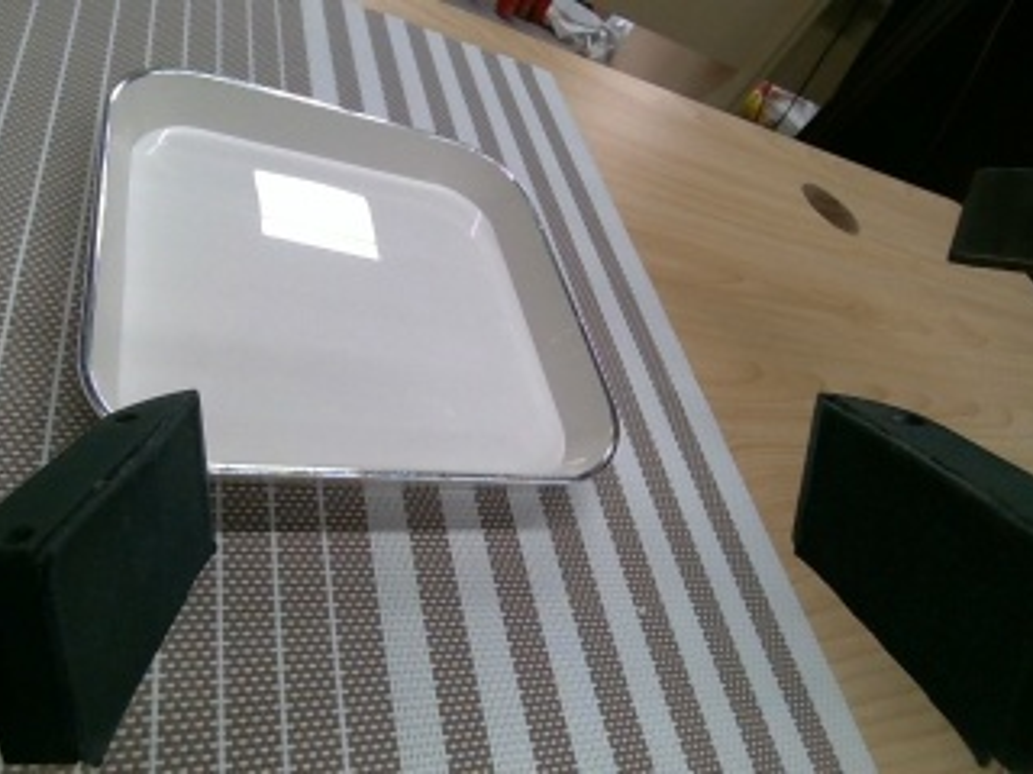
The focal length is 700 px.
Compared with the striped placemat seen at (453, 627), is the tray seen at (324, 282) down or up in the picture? Up
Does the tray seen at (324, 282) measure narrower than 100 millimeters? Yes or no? No
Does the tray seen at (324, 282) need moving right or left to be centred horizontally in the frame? Right
